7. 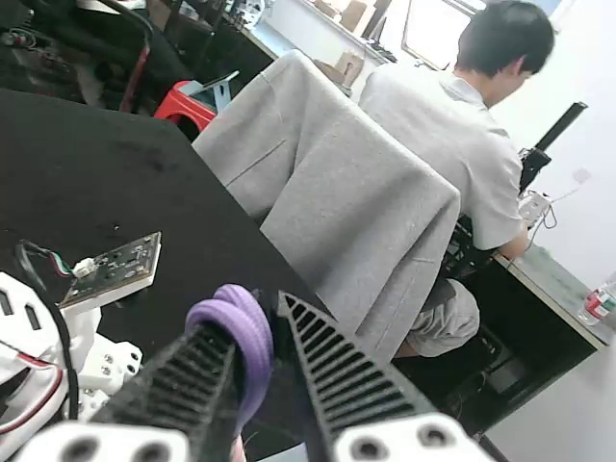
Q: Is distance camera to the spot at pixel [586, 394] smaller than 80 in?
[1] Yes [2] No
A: 1
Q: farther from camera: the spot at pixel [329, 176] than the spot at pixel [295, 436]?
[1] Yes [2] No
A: 1
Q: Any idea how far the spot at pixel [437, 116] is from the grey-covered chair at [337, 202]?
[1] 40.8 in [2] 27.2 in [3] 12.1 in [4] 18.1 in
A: 3
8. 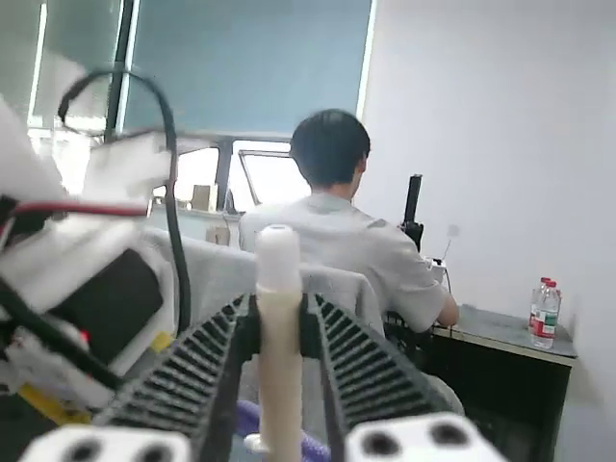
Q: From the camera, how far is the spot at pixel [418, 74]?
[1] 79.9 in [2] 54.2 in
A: 1
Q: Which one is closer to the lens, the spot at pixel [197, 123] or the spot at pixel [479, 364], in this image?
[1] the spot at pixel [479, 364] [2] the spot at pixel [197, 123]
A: 1
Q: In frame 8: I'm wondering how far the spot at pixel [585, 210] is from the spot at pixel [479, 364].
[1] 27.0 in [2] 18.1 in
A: 1
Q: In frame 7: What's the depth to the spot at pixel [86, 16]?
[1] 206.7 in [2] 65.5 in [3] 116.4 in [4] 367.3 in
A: 2
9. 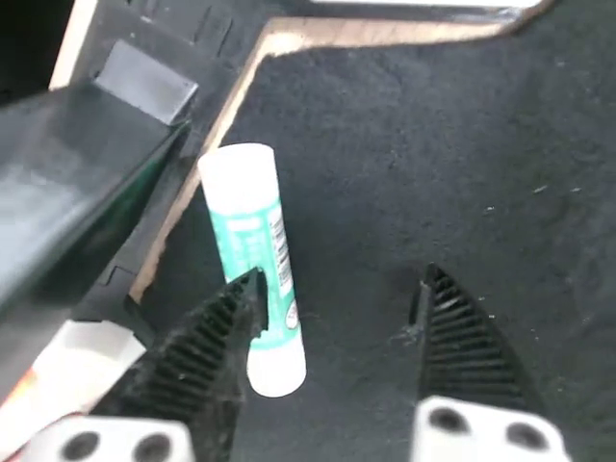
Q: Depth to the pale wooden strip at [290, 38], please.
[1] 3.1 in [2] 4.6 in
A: 2
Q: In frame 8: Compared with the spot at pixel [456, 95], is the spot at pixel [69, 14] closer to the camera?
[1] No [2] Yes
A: 1
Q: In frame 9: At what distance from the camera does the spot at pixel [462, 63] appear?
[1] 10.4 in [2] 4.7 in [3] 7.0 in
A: 2
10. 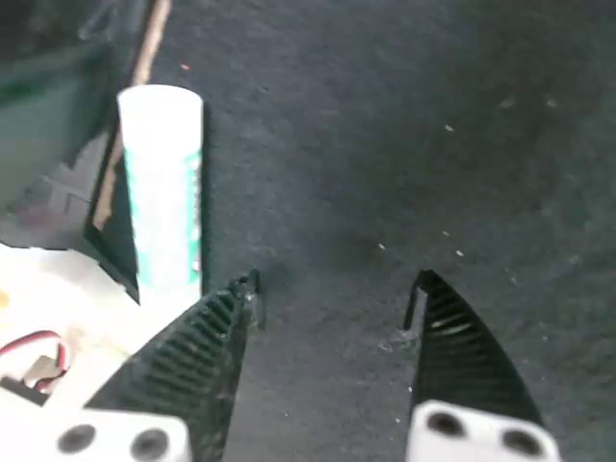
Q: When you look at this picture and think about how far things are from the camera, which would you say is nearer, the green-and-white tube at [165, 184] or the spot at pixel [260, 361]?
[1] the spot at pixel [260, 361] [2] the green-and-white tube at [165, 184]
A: 2
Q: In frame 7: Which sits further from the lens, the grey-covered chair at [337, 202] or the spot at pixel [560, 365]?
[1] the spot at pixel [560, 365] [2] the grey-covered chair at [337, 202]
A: 1
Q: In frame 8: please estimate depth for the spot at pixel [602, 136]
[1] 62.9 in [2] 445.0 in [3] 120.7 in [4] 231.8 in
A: 1
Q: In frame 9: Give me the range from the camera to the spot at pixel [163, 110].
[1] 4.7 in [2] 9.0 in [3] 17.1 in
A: 1
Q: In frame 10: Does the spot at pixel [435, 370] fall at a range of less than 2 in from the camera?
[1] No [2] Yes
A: 1
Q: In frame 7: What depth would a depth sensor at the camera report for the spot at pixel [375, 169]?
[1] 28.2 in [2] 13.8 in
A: 1
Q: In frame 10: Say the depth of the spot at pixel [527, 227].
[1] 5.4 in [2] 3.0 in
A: 1
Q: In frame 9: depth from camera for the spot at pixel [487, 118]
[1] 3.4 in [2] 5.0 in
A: 2
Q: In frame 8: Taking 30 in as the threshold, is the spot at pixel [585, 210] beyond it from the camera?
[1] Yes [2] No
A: 1
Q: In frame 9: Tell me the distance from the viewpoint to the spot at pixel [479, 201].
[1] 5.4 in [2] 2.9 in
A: 1
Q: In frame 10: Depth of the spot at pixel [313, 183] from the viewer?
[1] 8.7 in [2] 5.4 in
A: 2
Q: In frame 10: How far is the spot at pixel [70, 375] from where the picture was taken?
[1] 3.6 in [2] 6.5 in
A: 2
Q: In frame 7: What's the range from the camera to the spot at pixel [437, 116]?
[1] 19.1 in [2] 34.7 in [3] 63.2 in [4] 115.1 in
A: 2
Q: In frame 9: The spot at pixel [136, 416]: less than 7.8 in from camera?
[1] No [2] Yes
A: 2
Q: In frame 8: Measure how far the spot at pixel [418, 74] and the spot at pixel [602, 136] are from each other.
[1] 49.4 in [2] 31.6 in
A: 2
